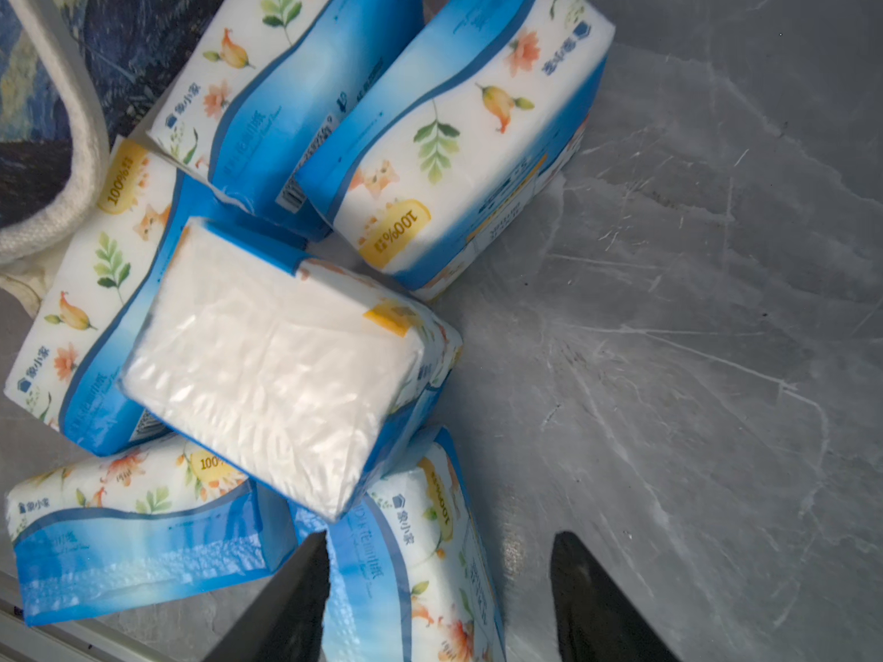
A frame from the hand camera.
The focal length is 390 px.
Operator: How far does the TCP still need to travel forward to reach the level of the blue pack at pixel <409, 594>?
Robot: 3.4 cm
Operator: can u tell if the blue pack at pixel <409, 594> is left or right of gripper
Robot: left
